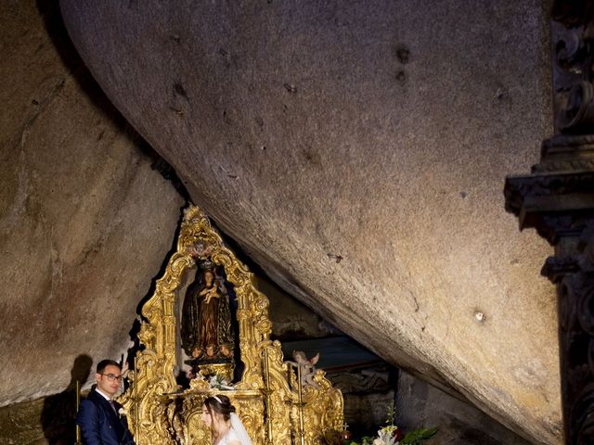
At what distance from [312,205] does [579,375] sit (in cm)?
194

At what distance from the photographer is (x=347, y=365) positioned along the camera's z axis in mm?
6262

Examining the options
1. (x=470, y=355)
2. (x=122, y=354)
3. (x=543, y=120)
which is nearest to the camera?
(x=543, y=120)

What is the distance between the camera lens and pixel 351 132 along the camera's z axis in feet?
10.7

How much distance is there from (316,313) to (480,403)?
2672 mm

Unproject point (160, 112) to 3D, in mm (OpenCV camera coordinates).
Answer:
(-684, -549, 3977)

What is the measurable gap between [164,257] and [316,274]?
220cm

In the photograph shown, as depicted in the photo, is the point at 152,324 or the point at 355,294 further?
the point at 152,324

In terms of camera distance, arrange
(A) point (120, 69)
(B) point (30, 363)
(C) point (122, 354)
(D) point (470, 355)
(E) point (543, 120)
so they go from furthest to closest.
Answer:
(C) point (122, 354)
(B) point (30, 363)
(A) point (120, 69)
(D) point (470, 355)
(E) point (543, 120)

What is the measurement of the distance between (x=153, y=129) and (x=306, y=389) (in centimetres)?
222

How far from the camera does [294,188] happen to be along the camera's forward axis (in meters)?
3.66

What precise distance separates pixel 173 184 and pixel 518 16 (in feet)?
11.5

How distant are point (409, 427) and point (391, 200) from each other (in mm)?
3053

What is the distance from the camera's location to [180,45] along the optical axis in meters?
3.58

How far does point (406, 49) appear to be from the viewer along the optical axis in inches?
117

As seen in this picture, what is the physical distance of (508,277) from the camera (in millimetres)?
3055

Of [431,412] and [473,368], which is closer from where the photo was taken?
[473,368]

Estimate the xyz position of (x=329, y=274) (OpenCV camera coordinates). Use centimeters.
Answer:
(16, 26, 390)

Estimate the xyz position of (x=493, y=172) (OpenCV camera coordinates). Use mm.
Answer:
(724, -183, 2936)

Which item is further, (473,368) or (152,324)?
(152,324)

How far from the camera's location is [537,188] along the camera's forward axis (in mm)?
1845

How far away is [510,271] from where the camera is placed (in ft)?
9.98

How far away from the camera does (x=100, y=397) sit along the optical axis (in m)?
4.88
